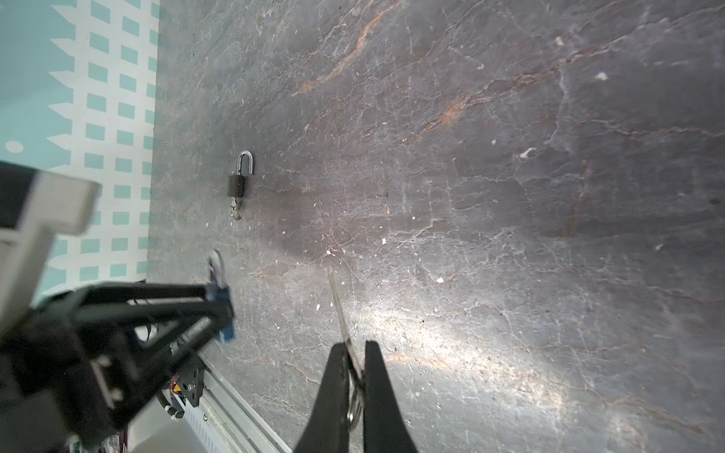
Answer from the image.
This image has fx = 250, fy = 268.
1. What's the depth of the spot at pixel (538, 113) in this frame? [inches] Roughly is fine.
6 in.
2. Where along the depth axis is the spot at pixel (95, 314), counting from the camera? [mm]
141 mm.
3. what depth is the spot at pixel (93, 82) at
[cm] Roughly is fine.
56 cm.
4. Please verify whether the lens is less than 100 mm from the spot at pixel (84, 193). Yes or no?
No.
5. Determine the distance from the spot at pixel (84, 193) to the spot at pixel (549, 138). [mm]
268 mm.
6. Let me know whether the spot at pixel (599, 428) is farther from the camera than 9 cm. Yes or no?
Yes.
